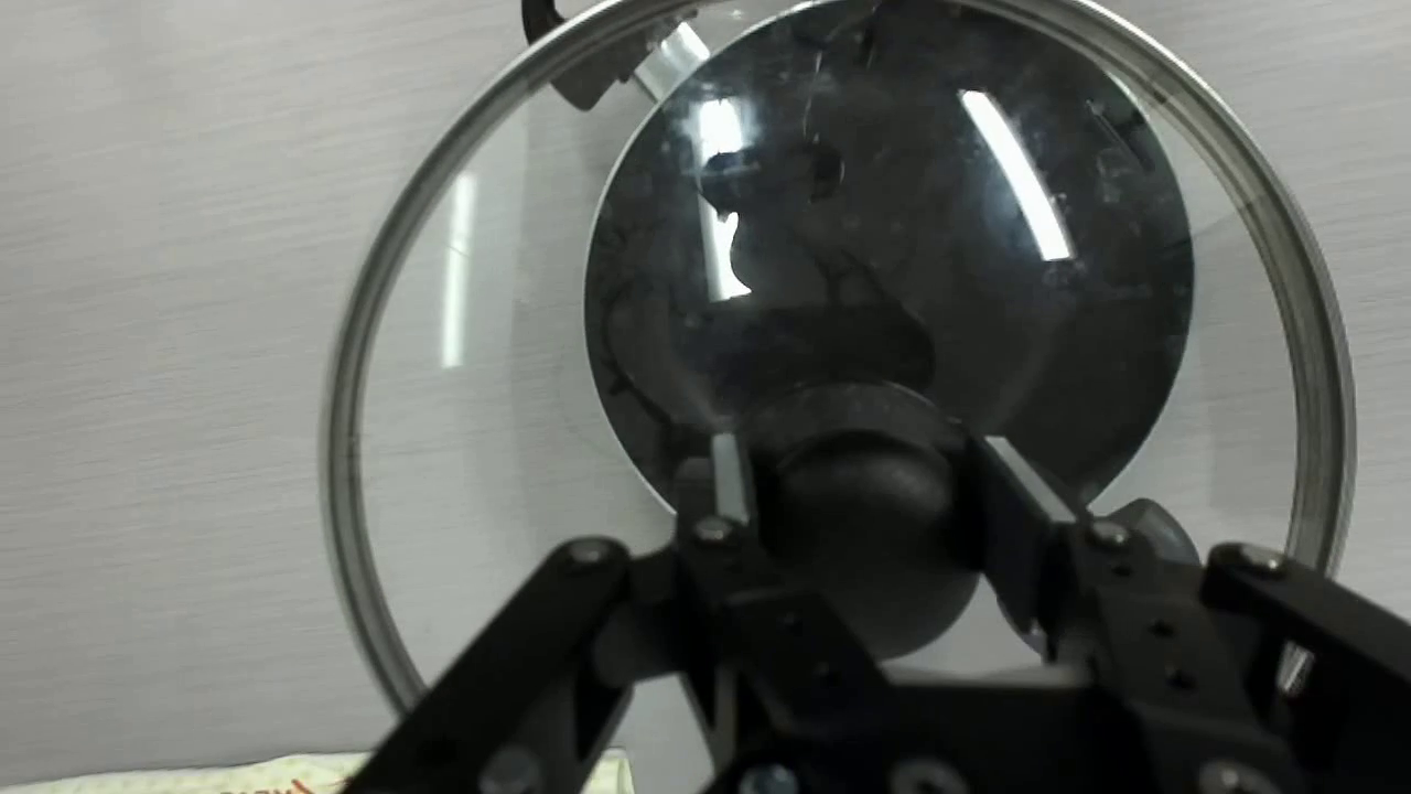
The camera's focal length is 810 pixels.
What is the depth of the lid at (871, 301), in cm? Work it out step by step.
True size ≈ 24.6 cm
Edges: (331, 382), (1309, 236)
Size in pixels = √((1309 − 331)² + (382 − 236)²) = 989 px
Depth = focal length × true size ÷ size in pixels = 810 × 24.6 ÷ 989 = 20.1 cm
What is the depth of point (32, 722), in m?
0.560
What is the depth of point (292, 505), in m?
0.496
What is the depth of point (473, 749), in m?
0.084
